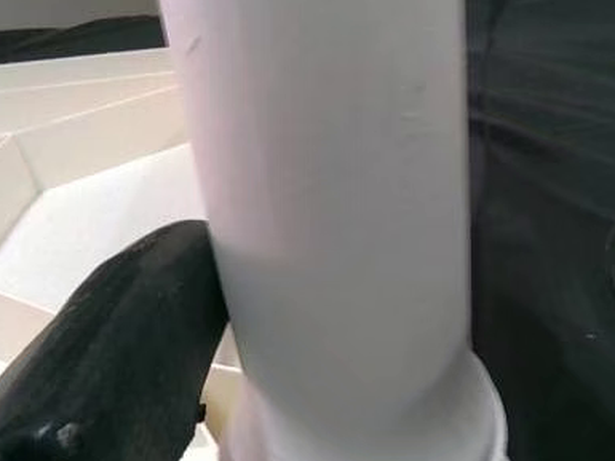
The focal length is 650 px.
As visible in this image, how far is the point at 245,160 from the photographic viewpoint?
0.251ft

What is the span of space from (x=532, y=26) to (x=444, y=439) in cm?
46.7

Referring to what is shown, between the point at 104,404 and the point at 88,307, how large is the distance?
0.041 ft

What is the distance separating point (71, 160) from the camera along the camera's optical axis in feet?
1.051

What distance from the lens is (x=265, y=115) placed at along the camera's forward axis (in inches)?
2.86

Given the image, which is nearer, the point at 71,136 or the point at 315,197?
the point at 315,197

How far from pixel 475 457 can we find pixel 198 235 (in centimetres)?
5.4

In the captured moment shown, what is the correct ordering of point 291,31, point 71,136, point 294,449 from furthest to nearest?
point 71,136 → point 294,449 → point 291,31

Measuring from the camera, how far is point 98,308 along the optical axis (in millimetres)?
73

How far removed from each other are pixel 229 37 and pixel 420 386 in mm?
53

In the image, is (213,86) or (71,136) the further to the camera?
(71,136)

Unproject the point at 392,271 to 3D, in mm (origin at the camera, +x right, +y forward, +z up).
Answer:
(11, 82, -5)

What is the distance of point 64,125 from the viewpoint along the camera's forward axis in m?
0.314

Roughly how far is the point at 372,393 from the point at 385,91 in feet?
0.134

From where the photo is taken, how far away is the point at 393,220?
0.257 feet

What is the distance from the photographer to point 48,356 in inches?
2.65

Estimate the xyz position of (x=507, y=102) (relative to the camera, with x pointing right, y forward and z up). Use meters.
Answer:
(0.119, 0.370, 0.076)

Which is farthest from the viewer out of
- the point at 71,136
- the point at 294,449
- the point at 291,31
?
the point at 71,136

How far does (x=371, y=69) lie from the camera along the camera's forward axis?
0.230ft

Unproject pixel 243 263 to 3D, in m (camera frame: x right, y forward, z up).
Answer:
(-0.008, 0.085, -0.004)

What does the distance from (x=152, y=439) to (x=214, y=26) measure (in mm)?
45

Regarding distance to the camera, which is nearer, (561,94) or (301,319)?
(301,319)

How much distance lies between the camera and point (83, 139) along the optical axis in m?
0.319
